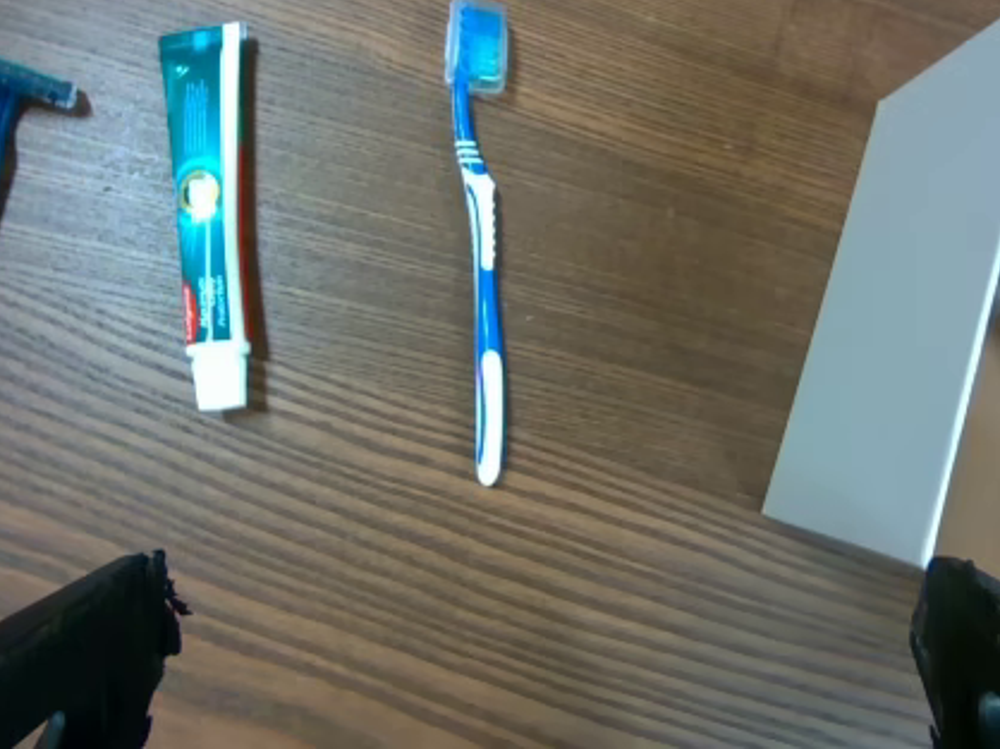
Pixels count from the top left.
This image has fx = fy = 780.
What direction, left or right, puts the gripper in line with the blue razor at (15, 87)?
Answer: left
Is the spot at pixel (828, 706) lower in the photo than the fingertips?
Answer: yes
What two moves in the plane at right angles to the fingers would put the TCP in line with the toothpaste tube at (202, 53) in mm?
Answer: 128 millimeters left, then 35 millimeters up
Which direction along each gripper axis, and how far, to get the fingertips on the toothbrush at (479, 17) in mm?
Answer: 25 millimeters left, then 45 millimeters up, then 253 millimeters forward
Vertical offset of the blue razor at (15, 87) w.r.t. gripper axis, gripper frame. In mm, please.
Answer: 25 millimeters up
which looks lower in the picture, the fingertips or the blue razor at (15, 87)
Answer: the fingertips
